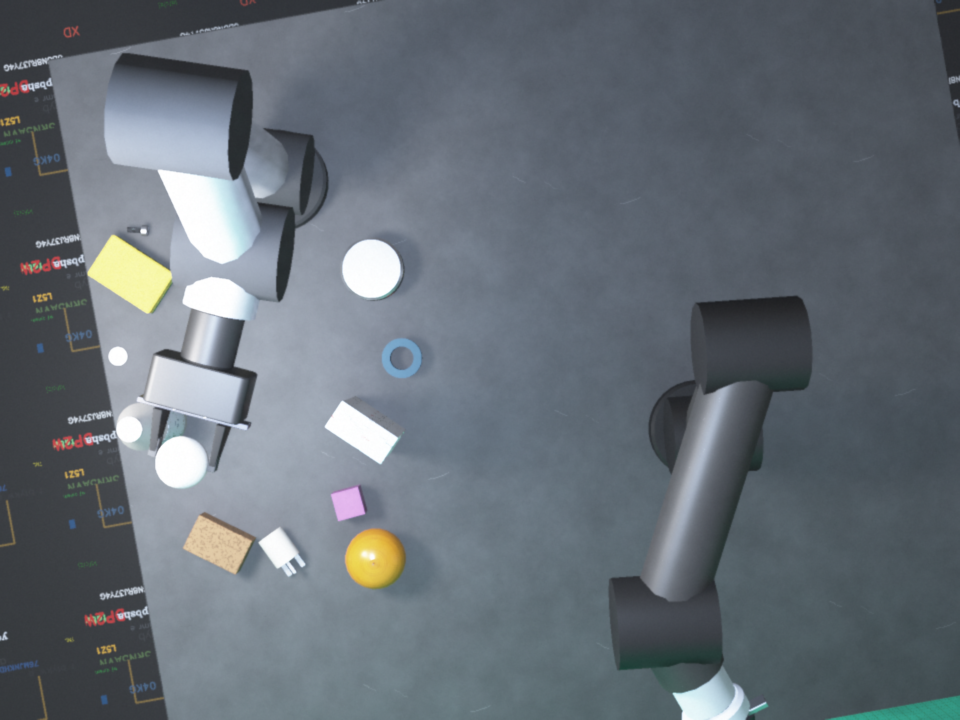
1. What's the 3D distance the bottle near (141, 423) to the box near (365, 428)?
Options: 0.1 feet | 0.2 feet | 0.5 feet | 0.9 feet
0.9 feet
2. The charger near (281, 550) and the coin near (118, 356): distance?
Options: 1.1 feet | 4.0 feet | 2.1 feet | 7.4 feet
1.1 feet
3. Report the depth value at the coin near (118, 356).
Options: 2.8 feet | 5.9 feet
5.9 feet
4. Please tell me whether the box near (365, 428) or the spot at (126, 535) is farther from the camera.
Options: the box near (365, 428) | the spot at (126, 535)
the spot at (126, 535)
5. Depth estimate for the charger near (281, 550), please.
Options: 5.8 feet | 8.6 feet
5.8 feet
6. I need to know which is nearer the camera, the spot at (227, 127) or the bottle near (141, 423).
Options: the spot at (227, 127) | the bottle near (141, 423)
the spot at (227, 127)
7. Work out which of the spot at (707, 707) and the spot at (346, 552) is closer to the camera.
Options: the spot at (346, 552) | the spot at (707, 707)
the spot at (707, 707)
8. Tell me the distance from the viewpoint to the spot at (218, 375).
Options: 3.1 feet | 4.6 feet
4.6 feet
